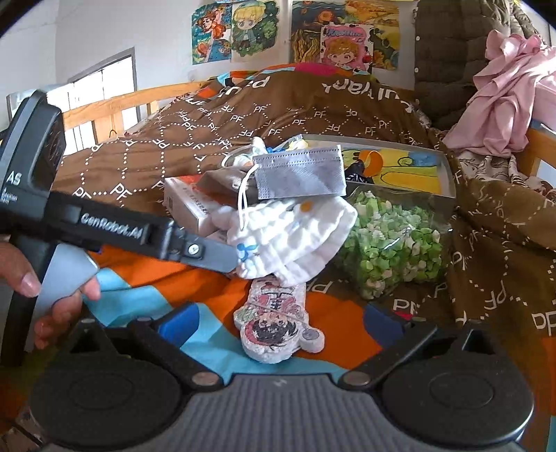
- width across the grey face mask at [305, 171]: 5 cm
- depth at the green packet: 23 cm
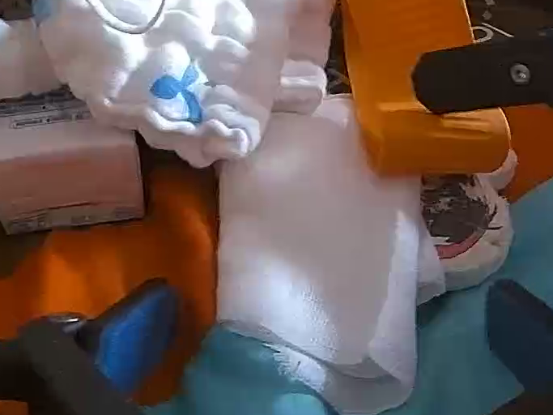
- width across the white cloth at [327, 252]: 6 cm
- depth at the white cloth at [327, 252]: 16 cm
